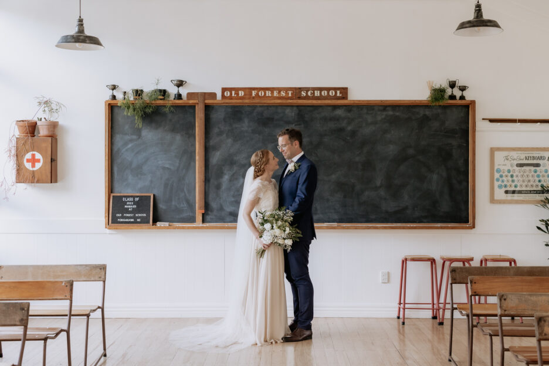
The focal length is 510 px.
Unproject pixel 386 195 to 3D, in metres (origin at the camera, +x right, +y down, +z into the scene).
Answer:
(1.20, 0.13, 5.41)

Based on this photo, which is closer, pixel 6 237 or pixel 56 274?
pixel 56 274

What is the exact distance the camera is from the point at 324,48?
213 inches

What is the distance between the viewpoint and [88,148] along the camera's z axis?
545cm

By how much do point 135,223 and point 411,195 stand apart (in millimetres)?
2955

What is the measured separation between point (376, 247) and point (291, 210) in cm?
147

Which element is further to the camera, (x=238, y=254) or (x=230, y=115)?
(x=230, y=115)

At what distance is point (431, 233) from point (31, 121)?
439cm

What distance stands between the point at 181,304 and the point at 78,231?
1.35 m

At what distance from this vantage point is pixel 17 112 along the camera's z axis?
5434 millimetres

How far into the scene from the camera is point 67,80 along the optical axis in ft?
17.9

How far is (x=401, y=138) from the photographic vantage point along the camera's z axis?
5.41 meters

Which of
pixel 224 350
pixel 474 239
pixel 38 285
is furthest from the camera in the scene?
pixel 474 239

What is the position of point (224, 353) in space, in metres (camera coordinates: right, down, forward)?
(-0.41, 1.41, 4.18)

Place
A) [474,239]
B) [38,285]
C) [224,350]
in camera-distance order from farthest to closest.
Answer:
[474,239] > [224,350] > [38,285]

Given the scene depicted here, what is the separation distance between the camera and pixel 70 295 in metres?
3.34

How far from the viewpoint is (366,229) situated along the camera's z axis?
5.36m

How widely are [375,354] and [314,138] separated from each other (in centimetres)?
230

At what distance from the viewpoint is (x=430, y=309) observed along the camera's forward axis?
5.36m

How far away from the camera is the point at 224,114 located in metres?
5.42

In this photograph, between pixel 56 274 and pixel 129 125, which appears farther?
pixel 129 125

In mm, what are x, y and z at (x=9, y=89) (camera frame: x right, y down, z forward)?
(-2861, -1008, 5449)

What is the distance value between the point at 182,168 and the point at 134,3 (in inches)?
72.6
